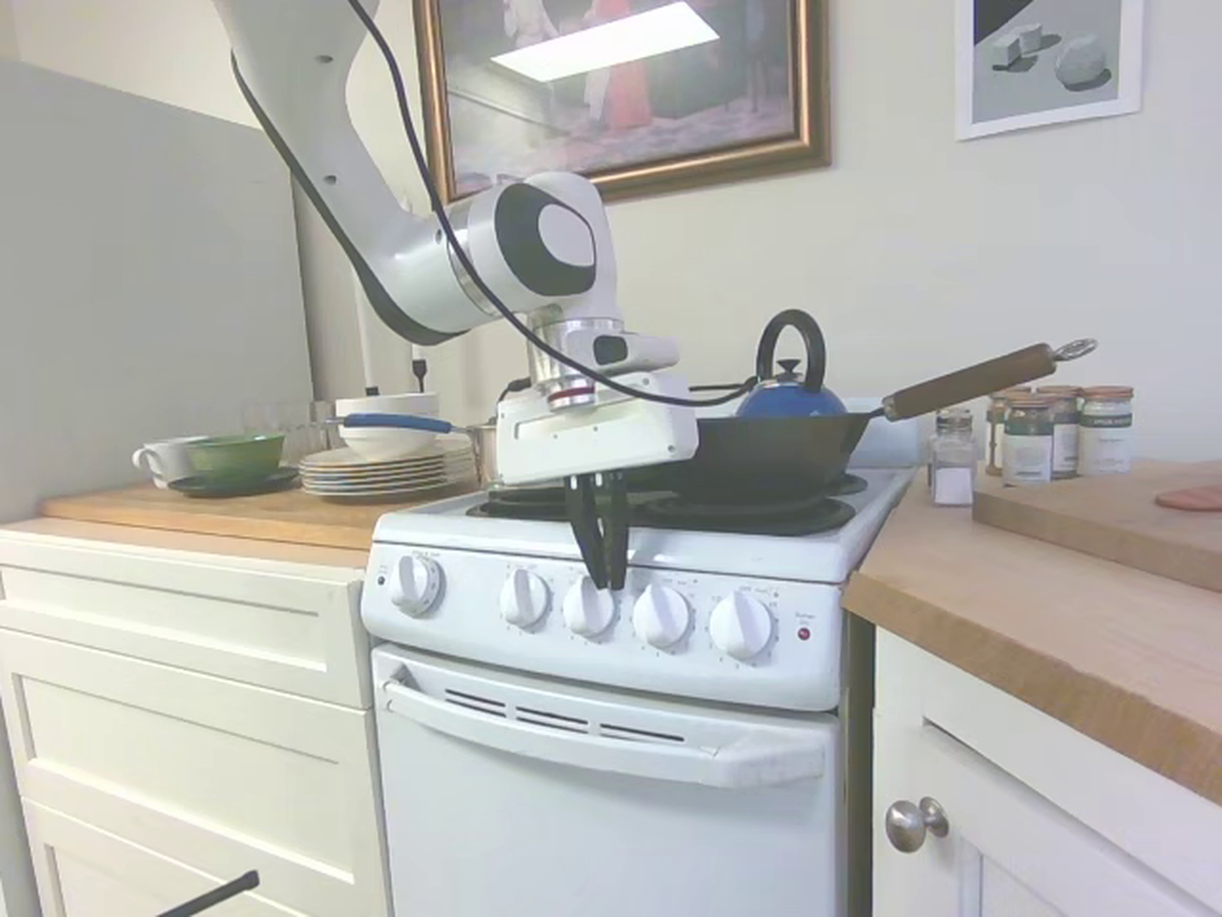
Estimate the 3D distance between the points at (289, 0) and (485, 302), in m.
0.218
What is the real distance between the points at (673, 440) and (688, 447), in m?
0.019
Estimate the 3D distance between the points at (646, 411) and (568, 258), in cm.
13.1
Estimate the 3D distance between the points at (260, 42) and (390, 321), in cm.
20.9
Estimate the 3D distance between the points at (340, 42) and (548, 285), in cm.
19.9
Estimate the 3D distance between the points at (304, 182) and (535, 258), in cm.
17.7
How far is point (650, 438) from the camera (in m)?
0.595
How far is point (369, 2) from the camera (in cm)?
45.8
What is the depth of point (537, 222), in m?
0.543
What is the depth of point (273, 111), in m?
0.503
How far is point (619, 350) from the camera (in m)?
0.593
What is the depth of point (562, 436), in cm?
65.2
